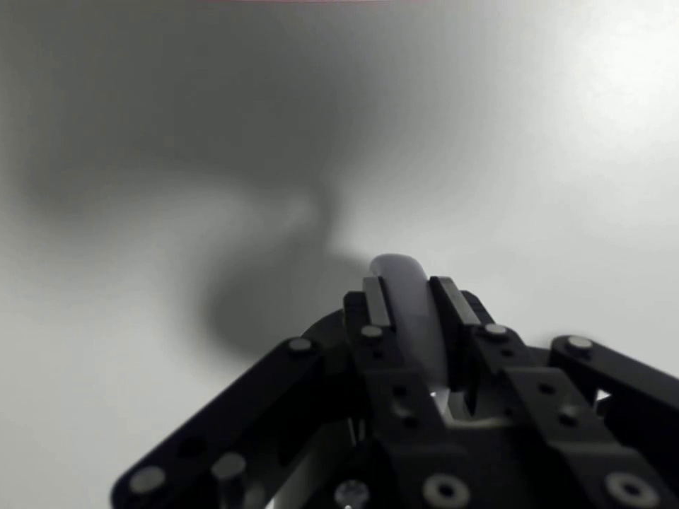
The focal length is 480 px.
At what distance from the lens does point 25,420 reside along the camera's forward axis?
0.347 meters

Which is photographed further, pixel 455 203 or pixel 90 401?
pixel 90 401

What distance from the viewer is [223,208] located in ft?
0.853

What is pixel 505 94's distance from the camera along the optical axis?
0.739 ft

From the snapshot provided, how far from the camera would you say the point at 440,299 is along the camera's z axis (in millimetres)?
158

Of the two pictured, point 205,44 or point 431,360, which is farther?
point 205,44

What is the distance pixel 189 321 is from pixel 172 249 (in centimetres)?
4.9

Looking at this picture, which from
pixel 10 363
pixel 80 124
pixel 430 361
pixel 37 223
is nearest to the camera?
pixel 430 361

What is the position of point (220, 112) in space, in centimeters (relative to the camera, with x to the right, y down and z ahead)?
(-5.9, -7.0, 23.6)

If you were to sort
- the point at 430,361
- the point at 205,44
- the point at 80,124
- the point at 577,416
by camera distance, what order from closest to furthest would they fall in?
1. the point at 577,416
2. the point at 430,361
3. the point at 205,44
4. the point at 80,124

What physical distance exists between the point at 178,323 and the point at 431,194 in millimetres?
171

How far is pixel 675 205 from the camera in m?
0.244

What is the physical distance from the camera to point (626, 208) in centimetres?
24.6

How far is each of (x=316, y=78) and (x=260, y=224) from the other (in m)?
0.082

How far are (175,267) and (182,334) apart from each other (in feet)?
0.156

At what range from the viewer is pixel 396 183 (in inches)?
9.76

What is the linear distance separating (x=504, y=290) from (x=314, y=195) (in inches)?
4.61

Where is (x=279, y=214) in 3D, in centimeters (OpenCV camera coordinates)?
(-3.3, -2.2, 26.0)

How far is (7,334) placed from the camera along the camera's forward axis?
12.21 inches

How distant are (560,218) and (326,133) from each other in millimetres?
125

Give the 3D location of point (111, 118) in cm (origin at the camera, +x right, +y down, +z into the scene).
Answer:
(-11.6, -7.0, 24.1)

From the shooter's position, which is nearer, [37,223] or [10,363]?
[37,223]

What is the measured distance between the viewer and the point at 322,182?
25.0 centimetres
